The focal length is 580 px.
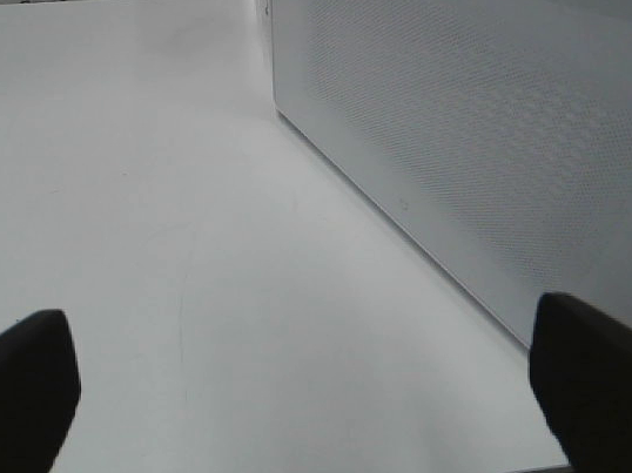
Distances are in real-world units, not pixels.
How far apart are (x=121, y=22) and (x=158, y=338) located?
1.338 ft

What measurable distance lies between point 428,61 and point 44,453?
0.983 feet

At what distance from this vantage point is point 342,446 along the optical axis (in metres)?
0.353

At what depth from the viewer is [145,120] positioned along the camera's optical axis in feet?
1.768

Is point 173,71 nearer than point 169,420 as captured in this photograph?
No

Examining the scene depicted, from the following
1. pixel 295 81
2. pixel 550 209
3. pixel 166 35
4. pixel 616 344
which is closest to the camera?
pixel 616 344

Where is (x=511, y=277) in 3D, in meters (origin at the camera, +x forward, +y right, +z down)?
(0.369, 0.123, 0.026)

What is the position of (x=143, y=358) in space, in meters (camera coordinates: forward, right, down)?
(0.387, -0.114, 0.081)

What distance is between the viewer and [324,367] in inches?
15.12

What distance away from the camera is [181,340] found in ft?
1.297

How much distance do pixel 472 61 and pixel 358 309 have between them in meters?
0.184

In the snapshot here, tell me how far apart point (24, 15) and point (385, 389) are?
579 millimetres

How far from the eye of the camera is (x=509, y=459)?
35.0 cm

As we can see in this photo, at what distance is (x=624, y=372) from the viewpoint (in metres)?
0.094

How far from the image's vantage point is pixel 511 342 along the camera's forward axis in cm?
39.8

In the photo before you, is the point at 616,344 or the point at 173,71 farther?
the point at 173,71

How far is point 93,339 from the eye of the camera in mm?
395

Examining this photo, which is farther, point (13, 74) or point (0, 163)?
point (13, 74)

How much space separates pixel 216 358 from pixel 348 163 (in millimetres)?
193

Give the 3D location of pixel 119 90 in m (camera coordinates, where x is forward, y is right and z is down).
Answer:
(0.566, -0.193, -0.143)

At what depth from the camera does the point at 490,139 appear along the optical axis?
32.9cm

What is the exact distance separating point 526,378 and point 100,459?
10.58 inches

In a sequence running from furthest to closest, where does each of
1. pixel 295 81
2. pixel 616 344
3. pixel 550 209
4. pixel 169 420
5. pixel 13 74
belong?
pixel 13 74 → pixel 295 81 → pixel 169 420 → pixel 550 209 → pixel 616 344
